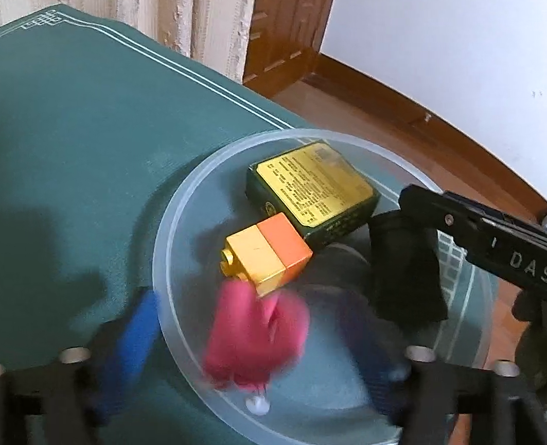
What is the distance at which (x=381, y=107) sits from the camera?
172.8 cm

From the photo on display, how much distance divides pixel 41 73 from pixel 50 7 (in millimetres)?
285

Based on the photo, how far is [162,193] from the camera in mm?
216

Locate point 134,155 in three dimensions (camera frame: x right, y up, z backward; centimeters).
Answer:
(-11.0, 5.2, -23.0)

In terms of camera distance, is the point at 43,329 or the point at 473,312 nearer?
the point at 43,329

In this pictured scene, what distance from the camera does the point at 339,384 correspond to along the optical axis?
16.7 centimetres

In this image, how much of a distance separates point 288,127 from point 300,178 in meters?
0.112

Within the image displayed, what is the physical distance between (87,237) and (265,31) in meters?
1.253

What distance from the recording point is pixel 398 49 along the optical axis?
1.441 metres

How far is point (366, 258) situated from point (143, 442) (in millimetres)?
182

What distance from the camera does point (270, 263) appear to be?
16.8 cm

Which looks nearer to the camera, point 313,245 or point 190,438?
point 190,438

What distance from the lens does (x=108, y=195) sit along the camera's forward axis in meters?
0.204

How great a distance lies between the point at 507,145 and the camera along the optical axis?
141.1 cm

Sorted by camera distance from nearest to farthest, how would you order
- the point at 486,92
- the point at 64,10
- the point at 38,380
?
1. the point at 38,380
2. the point at 64,10
3. the point at 486,92

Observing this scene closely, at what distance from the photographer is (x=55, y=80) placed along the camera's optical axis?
0.262m

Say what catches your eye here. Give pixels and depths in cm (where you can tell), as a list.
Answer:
- clear plastic bowl [164, 257]
- green tablecloth [15, 153]: 20.1 cm
- black pouch [404, 273]: 18.5 cm

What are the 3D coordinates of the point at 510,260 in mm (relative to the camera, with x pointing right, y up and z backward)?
(99, -17, -105)
